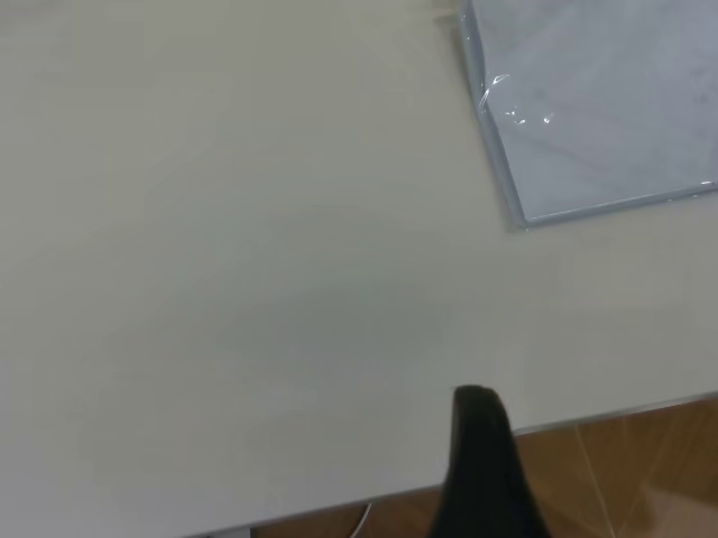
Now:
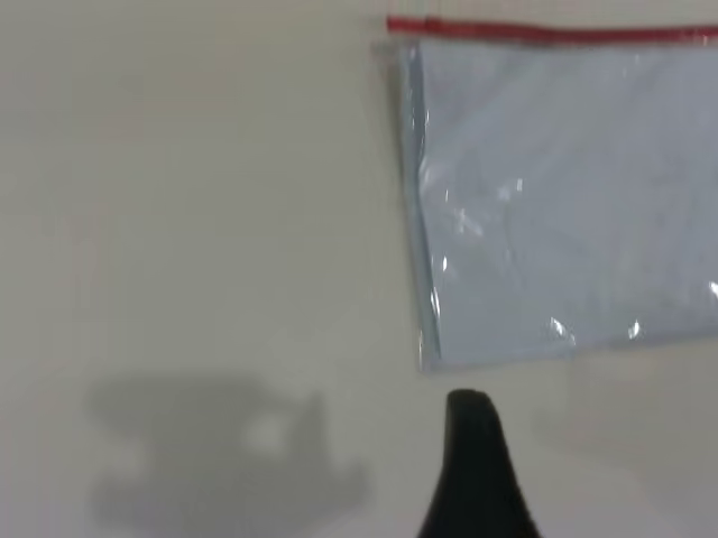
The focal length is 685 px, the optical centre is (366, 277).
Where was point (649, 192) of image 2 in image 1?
[689, 78]
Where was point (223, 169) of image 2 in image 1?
[328, 103]
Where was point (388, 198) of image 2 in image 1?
[460, 108]
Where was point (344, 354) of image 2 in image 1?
[439, 221]
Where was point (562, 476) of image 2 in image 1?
[655, 302]
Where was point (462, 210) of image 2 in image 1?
[523, 109]
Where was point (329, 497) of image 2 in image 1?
[440, 327]
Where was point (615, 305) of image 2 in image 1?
[677, 164]
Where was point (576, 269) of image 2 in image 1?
[634, 140]
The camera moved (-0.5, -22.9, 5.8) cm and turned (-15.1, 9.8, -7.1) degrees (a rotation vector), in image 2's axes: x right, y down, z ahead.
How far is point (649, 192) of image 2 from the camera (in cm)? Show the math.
In image 1: (689, 78)
Lens distortion: small
Corrected for the turn = (689, 78) rotated by (15.1, -9.8, 7.1) degrees = (615, -78)
Shift in y = -78 - 192 = -270 px
Pixels from centre = -78 - 277 = -355 px
Depth = (focal length * move down - pixels from centre * move ahead) / shift = (685 * (-22.9) - (-355) * 5.8) / (-270) = (-15686.5 - (-2059)) / (-270) = -13627.5 / (-270) = 50.5 cm
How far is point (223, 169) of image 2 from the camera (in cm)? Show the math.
In image 1: (328, 103)
Lens distortion: small
Corrected for the turn = (328, 103) rotated by (15.1, -9.8, 7.1) degrees = (234, -127)
Shift in y = -127 - 169 = -296 px
Pixels from centre = -127 - 277 = -404 px
Depth = (focal length * move down - pixels from centre * move ahead) / shift = (685 * (-22.9) - (-404) * 5.8) / (-296) = (-15686.5 - (-2343.2)) / (-296) = -13343.3 / (-296) = 45.1 cm
